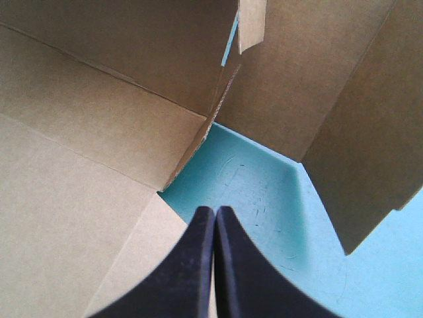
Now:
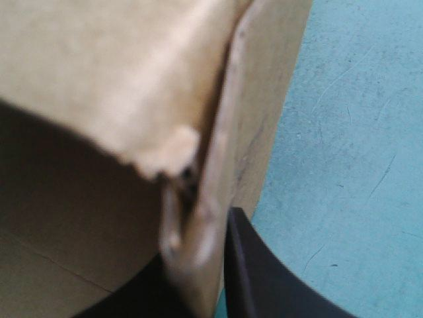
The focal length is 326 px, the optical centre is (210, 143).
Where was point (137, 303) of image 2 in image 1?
on the gripper
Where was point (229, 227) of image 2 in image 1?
on the gripper
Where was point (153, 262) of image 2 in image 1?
on the gripper
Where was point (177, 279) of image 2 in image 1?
on the gripper
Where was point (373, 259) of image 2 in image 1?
[265, 159]
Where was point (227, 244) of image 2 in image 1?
on the gripper
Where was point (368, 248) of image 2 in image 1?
[263, 152]
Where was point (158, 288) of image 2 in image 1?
on the gripper
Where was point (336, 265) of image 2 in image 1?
[241, 162]
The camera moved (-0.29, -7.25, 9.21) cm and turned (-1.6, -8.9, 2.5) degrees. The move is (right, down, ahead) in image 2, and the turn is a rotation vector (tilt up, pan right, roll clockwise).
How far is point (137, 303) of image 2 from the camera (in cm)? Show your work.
In image 1: it moves with the camera, so can't triangulate
Estimated depth ≈ 6.3 cm
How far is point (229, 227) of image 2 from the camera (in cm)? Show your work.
In image 1: it moves with the camera, so can't triangulate
Estimated depth ≈ 10.1 cm
